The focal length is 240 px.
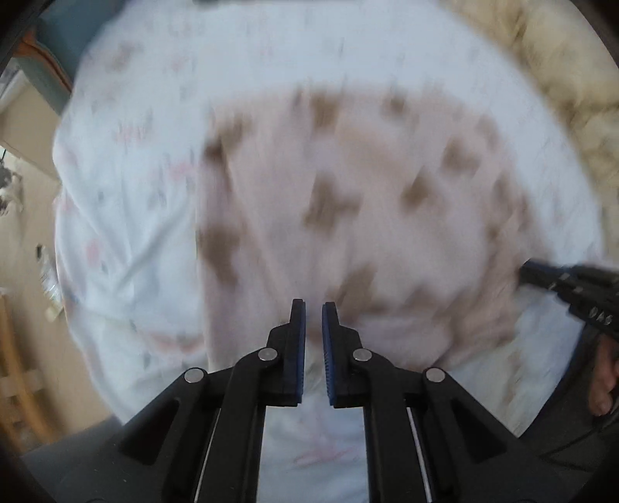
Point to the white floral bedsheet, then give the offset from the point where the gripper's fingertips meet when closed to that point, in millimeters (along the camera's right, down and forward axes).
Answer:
(128, 201), offset (-153, -74, 23)

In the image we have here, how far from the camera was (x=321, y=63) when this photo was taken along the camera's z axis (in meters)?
0.209

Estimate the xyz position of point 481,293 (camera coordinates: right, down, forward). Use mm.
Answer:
(135, 35, 151)

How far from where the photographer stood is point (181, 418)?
0.047 m

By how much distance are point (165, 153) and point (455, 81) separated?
0.392 metres

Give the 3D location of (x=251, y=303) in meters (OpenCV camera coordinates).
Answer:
(-0.039, 0.036, 0.152)

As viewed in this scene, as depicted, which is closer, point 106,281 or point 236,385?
point 236,385

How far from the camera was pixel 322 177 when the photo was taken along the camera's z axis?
0.571ft

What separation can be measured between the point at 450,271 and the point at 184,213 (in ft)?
0.672

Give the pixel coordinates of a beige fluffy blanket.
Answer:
(561, 77)

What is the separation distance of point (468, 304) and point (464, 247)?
0.146 feet

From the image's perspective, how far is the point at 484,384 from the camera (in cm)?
13.4

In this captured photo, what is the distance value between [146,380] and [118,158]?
196mm

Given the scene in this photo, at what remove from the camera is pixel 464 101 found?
0.231 m

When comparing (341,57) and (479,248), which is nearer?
(479,248)

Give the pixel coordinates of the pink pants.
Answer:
[368,217]

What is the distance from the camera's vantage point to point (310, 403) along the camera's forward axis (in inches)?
5.54

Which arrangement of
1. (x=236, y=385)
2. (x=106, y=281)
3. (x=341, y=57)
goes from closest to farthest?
(x=236, y=385) < (x=106, y=281) < (x=341, y=57)

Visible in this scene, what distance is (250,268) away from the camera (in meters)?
0.158

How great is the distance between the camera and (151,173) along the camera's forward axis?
16.3 centimetres
